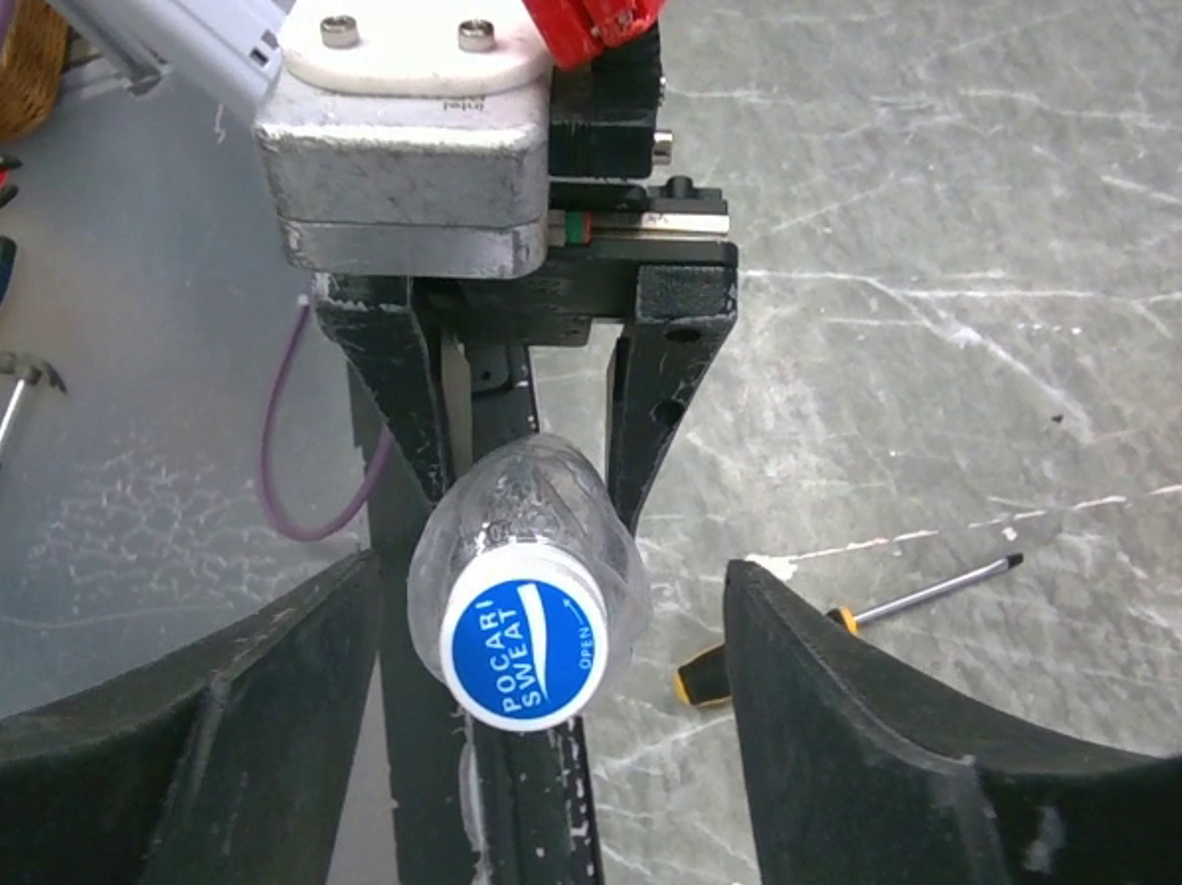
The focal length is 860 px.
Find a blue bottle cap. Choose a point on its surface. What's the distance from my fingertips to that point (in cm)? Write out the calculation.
Where the fingertips would meet: at (547, 578), depth ~ 14.9 cm
Blue bottle cap: at (520, 643), depth ~ 14.3 cm
Forward = object depth - fingertip depth = 14.3 - 14.9 = -0.6 cm
Right of the fingertips ~ -0.4 cm
Down from the fingertips ~ 1.0 cm
Total distance = sqrt(forward**2 + right**2 + down**2) = sqrt((-0.6)**2 + (-0.4)**2 + 1.0**2) = 1.2 cm
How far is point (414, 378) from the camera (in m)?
0.20
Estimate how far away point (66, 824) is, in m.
0.06
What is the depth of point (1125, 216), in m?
0.51
